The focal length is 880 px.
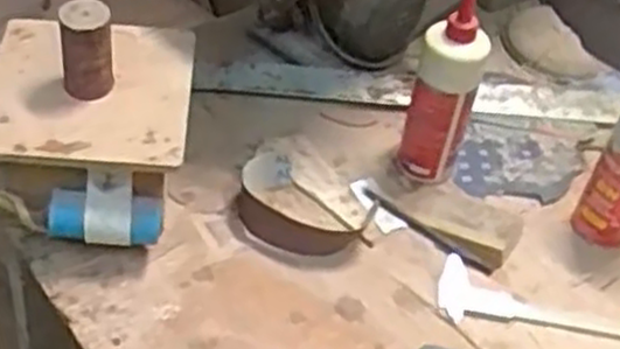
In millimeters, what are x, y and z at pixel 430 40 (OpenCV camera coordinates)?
(122, -137, 903)

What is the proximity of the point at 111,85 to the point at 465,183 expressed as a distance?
42.0 centimetres

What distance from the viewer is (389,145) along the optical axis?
41.69 inches

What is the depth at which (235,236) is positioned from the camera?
3.034ft

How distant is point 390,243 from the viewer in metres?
0.943

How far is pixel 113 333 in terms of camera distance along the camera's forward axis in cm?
82.9

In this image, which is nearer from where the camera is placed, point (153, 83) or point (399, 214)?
point (153, 83)

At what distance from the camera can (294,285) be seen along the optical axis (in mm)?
898

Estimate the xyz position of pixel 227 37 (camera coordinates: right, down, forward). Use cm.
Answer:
(-11.2, -18.4, 117.6)

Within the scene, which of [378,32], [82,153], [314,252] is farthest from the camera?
[378,32]

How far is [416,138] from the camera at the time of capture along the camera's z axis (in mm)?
982

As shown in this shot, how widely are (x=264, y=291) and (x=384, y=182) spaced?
0.709ft

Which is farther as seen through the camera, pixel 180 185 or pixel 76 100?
pixel 180 185

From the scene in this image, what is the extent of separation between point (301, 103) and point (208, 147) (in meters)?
0.146

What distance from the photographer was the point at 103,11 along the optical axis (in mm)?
794

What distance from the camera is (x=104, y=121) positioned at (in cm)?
83.1

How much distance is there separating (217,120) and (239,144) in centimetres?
4.5

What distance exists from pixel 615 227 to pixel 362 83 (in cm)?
34.2

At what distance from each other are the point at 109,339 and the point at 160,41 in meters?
0.305

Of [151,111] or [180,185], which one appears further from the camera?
[180,185]

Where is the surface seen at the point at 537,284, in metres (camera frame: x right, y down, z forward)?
(0.233, 0.112, 0.937)

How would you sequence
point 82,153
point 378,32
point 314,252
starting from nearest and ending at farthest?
point 82,153
point 314,252
point 378,32

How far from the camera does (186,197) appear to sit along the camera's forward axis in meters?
0.952
